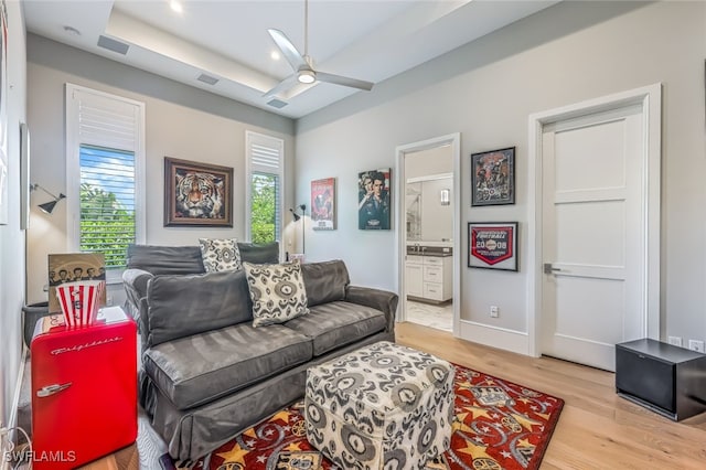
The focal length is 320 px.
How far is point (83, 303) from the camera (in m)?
1.687
